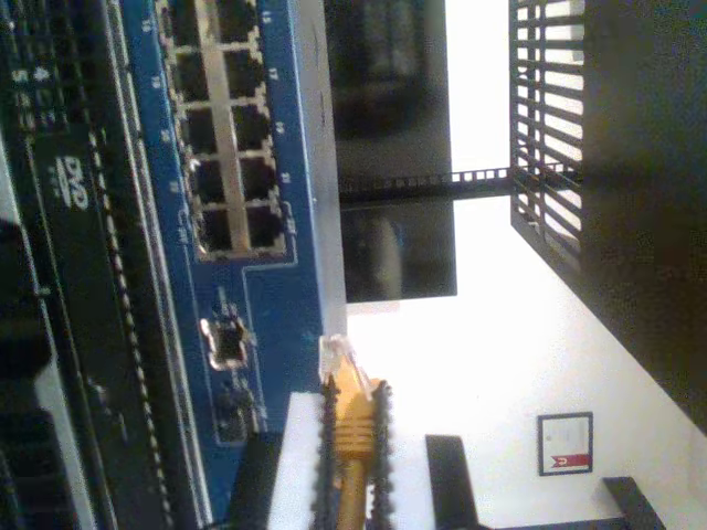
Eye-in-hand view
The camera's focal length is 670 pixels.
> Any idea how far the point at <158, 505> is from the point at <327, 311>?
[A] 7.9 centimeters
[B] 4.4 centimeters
A
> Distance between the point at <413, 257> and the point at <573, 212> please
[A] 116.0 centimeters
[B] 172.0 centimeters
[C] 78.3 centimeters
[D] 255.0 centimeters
D
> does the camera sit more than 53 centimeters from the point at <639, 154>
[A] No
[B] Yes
A
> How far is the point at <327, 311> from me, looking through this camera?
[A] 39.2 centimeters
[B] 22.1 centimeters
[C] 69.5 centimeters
B
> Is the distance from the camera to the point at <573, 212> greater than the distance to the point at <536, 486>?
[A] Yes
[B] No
B
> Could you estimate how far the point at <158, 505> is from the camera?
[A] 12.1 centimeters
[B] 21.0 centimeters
B
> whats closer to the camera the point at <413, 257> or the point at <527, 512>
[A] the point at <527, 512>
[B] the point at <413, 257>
B
